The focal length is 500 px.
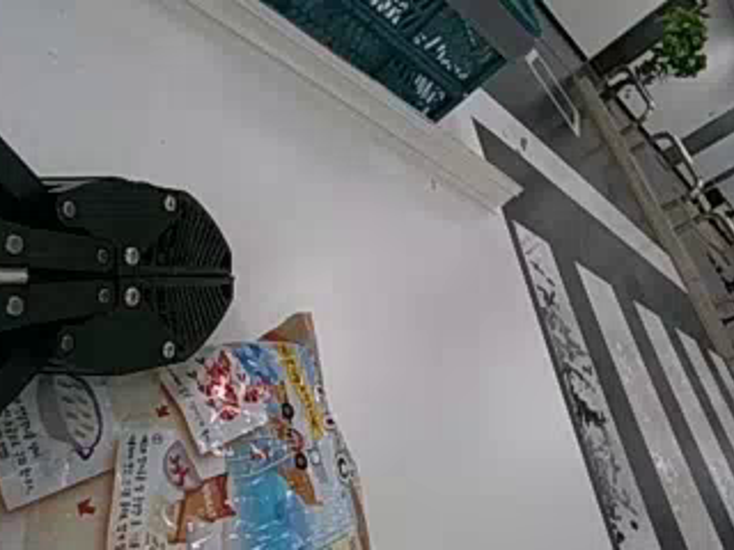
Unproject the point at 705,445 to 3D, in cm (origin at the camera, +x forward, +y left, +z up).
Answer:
(331.5, -232.5, -117.8)

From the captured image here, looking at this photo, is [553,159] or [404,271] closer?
[404,271]

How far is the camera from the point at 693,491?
276.8cm

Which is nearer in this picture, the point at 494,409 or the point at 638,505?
the point at 494,409

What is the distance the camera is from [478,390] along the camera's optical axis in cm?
39.3

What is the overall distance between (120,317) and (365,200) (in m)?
0.26

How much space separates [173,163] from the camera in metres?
0.29

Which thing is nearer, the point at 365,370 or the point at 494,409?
the point at 365,370

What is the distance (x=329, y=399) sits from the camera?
0.947ft

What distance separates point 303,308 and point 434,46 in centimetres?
29.3

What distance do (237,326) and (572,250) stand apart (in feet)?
11.17

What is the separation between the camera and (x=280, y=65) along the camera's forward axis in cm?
41.6

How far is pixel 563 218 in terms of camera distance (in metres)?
3.52

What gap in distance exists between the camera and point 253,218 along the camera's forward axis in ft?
1.05

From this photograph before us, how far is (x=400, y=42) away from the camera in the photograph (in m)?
0.45

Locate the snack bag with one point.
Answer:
(271,457)

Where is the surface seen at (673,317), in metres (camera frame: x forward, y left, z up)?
(4.480, -2.832, -0.394)

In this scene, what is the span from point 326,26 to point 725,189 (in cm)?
1308.0
